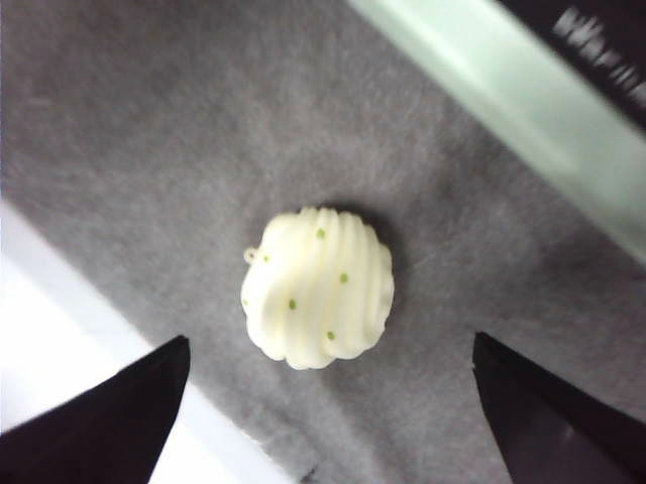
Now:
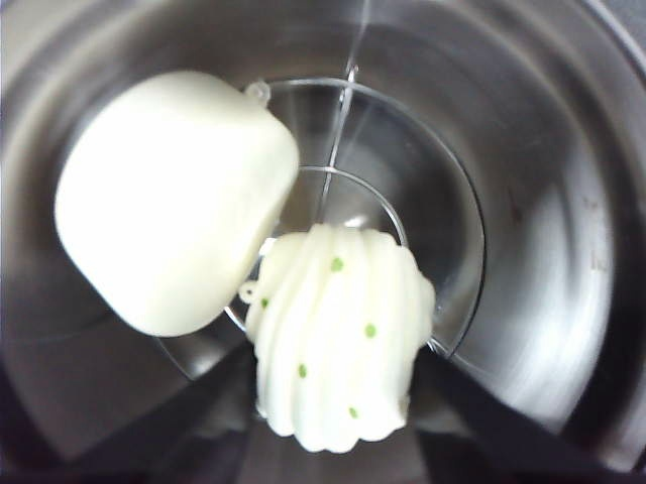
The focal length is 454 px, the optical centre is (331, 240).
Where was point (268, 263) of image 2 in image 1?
moved
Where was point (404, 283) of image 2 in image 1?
moved
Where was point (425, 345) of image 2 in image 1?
on the gripper
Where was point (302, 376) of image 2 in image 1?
moved
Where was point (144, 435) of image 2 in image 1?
on the gripper
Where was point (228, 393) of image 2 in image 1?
on the gripper
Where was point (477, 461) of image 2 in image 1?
on the gripper
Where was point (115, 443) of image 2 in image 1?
on the gripper
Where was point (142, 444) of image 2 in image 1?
on the gripper
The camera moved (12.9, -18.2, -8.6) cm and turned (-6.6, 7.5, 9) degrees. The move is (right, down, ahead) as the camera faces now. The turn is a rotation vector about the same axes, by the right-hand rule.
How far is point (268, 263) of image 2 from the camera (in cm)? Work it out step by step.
Same point in image 1: it moved, so can't triangulate
Estimated depth ≈ 11.4 cm
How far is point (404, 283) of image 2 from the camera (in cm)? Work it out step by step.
Same point in image 1: it moved, so can't triangulate
Estimated depth ≈ 11.1 cm
